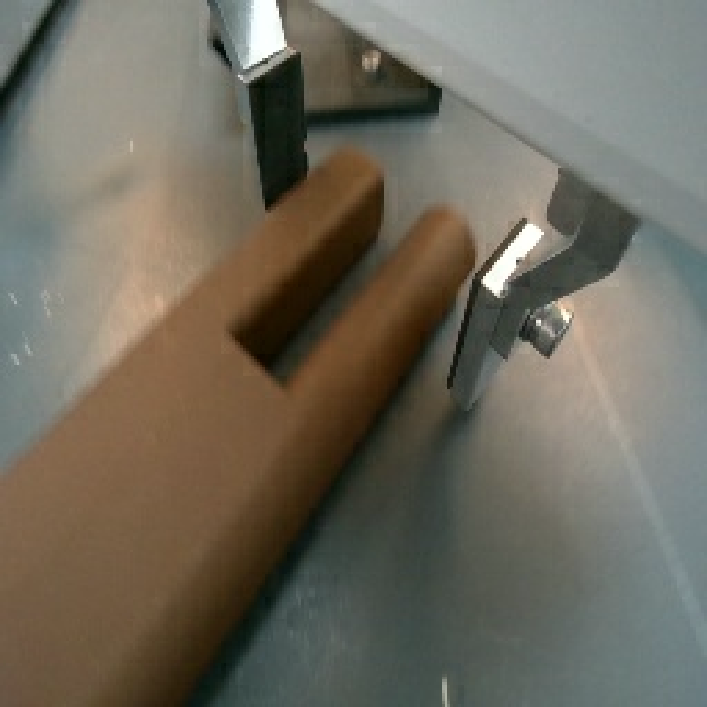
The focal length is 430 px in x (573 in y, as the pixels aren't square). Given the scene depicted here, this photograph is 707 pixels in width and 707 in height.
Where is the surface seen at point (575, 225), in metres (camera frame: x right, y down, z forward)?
(0.050, -0.021, 0.093)

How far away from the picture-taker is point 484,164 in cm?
19.5

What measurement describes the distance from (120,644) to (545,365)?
0.13 meters

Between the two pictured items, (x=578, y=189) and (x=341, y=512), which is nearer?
(x=578, y=189)

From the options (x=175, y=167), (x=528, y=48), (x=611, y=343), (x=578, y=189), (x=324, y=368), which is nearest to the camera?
(x=528, y=48)

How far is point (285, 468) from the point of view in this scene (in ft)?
0.34

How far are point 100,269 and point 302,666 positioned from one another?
13.8 centimetres

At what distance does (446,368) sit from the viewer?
0.14m

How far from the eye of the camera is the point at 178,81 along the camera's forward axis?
239mm

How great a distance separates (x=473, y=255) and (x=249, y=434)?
8.7 centimetres

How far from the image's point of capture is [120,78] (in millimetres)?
243

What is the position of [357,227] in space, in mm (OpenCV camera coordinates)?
(4, -34, 157)

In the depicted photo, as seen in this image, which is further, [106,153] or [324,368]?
[106,153]

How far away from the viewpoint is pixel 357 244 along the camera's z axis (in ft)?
0.53

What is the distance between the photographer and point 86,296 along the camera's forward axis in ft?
0.54

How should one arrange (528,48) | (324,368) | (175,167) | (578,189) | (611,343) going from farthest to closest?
(175,167) → (611,343) → (324,368) → (578,189) → (528,48)

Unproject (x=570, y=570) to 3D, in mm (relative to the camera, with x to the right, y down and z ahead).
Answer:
(60, 43, 113)

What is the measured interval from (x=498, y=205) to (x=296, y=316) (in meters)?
0.10

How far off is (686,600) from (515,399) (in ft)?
0.19

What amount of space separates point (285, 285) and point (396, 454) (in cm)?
5.2

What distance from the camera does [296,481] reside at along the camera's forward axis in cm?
10.6

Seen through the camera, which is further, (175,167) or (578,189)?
(175,167)

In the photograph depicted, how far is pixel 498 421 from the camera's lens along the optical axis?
13.4 cm
